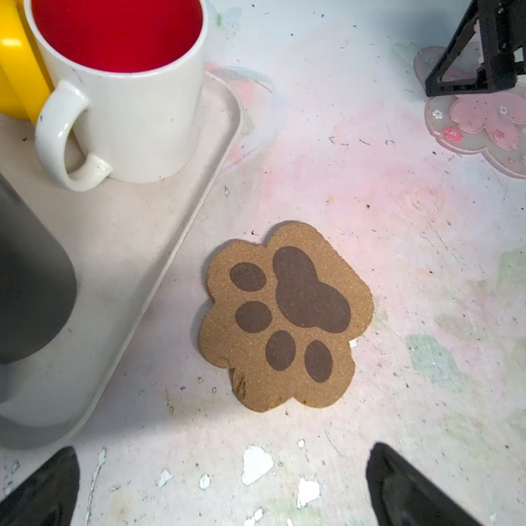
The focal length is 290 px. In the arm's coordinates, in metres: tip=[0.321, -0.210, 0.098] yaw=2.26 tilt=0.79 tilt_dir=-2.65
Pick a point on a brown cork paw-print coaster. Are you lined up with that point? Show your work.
Brown cork paw-print coaster: at (292, 307)
Where the gripper would land if it went straight down: (195, 415)
Gap right in the picture ~ 0.065 m
Gap up in the picture ~ 0.063 m
Picture right, in the arm's axes = (cos(yaw), sin(yaw)) = (cos(2.26), sin(2.26)) = (-0.636, 0.772)
Picture up, in the arm's axes = (-sin(yaw), cos(yaw)) = (-0.772, -0.636)
Move = gap right * picture right + gap up * picture up = 0.065 * (-0.636, 0.772) + 0.063 * (-0.772, -0.636) = (-0.090, 0.010) m
Target = tip + move = (0.321, -0.210) + (-0.090, 0.010) = (0.231, -0.200) m
Length of the move = sqrt((-0.090)**2 + 0.010**2) = 0.091 m
Lined up (within 0.02 m)? 0.091 >= 0.02, so no
